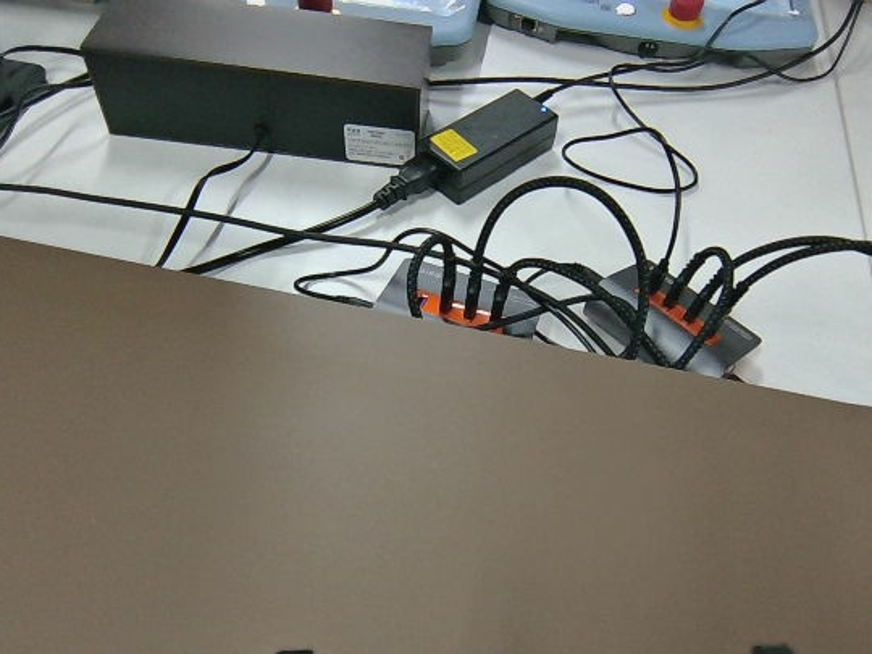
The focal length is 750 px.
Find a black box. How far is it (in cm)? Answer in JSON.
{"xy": [189, 71], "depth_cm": 48.1}
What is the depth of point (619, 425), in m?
0.35
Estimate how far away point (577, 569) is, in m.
0.30
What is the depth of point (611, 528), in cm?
31.8
